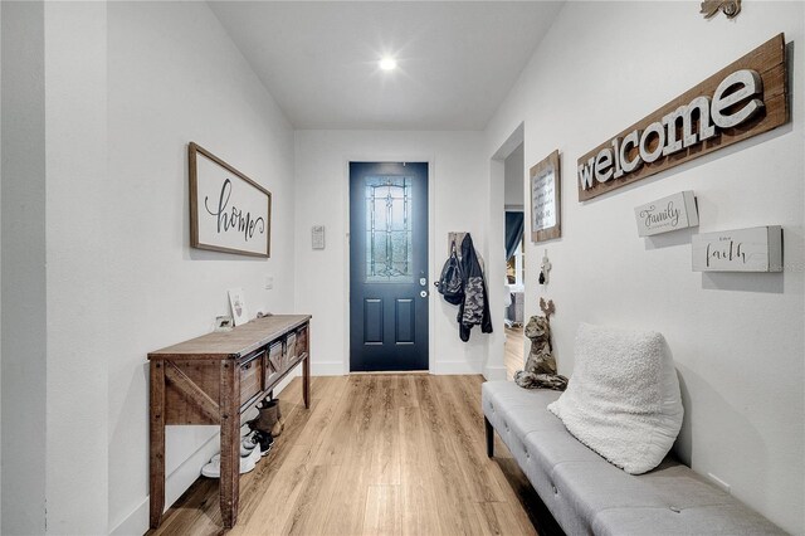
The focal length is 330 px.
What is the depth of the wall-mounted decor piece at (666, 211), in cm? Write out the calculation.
Edges: (635, 220), (698, 207)
Physical size ≈ 23.0 cm
Size in the image = sqrt((698 - 635)^2 + (220 - 207)^2) = 64 px
Depth = focal length * physical size / size in the image = 330 * 23.0 / 64 = 118.6 cm
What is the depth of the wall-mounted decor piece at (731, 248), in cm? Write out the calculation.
Edges: (691, 248), (783, 248)
Physical size ≈ 26.4 cm
Size in the image = 783 - 691 = 92 px
Depth = focal length * physical size / size in the image = 330 * 26.4 / 92 = 94.7 cm
